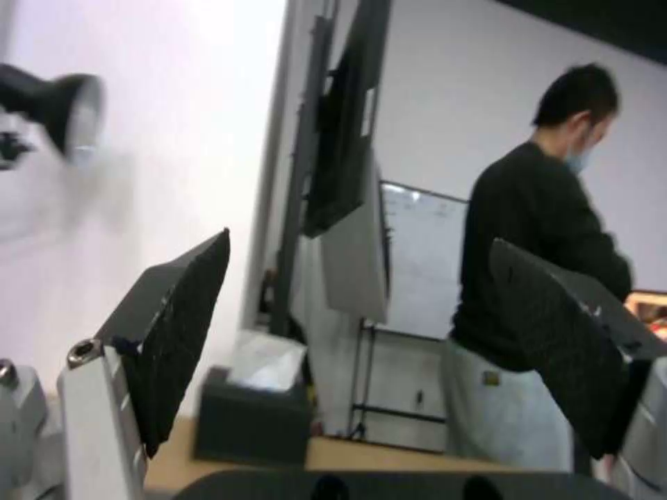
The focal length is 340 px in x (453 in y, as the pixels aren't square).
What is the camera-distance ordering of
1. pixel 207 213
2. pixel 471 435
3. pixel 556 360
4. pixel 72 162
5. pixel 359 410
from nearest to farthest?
pixel 556 360 → pixel 72 162 → pixel 207 213 → pixel 471 435 → pixel 359 410

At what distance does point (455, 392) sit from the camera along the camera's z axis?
113.2cm

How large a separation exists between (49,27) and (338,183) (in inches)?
24.83

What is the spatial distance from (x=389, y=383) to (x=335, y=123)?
220.1cm

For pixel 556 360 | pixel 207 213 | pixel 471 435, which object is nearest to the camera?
pixel 556 360

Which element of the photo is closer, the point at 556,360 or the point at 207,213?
the point at 556,360

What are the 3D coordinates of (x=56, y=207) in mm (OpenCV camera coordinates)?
(-544, -64, 660)

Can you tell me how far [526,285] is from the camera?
0.110 m

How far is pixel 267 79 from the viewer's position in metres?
0.750

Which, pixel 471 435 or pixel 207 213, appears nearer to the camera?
pixel 207 213

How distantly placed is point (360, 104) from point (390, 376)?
2275 mm

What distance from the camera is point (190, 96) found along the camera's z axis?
28.29 inches

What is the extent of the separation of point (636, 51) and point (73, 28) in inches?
169.51

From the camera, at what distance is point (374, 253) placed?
1691 millimetres

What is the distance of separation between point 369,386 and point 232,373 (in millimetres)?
2274

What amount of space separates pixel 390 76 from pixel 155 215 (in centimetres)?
255.9

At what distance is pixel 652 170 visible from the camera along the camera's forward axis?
10.064 feet

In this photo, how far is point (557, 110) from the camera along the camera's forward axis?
3.811ft

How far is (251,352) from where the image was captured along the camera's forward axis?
0.605 m

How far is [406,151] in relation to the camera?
9.268ft

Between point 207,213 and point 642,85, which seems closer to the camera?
point 207,213

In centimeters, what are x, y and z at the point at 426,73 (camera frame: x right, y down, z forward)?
(81.2, -115.5, 290.9)

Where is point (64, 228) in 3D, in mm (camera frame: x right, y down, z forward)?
(-528, -34, 661)
